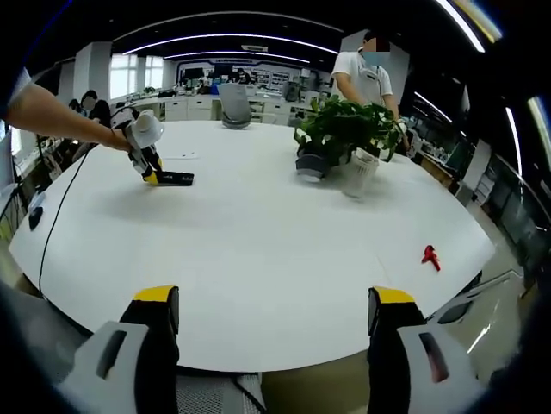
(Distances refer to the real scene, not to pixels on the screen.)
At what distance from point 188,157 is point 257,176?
0.261 meters

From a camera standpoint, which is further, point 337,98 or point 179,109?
point 179,109

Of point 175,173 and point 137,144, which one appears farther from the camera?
point 175,173

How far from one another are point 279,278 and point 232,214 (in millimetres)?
167

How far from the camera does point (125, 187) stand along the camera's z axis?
1.240 ft

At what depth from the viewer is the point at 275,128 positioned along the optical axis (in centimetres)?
97.3

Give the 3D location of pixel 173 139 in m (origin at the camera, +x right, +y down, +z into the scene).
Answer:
(-0.451, -0.305, 0.686)

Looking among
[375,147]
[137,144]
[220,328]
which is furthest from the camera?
[375,147]

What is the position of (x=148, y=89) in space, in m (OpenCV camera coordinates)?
(-3.256, -3.057, 3.106)

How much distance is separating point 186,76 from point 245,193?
5180 millimetres

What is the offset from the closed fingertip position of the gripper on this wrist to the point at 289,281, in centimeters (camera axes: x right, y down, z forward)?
(1.3, 6.1, 14.0)

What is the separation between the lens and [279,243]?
0.328 m

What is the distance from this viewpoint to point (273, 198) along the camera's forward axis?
1.422 ft

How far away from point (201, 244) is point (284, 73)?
17.612 feet

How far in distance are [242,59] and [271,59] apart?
814 millimetres

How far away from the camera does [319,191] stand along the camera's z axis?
49.4 centimetres

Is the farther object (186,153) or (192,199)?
(186,153)

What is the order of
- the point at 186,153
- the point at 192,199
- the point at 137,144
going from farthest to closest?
the point at 186,153, the point at 192,199, the point at 137,144

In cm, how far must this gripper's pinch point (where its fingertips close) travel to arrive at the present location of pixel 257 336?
13.3

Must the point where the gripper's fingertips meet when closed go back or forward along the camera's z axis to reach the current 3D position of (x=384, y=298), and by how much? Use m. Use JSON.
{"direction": "back", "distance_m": 0.046}

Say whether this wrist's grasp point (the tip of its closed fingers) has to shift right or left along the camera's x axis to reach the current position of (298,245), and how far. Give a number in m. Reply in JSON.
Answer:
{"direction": "right", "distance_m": 0.033}

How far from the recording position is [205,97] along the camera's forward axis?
2.081m

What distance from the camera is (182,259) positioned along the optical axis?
265 mm

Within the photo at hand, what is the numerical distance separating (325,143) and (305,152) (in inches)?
3.24

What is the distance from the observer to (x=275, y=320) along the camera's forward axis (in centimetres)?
21.4

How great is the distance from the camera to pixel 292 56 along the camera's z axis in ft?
12.295

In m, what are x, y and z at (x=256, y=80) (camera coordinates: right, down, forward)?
(-0.473, -3.487, 4.121)
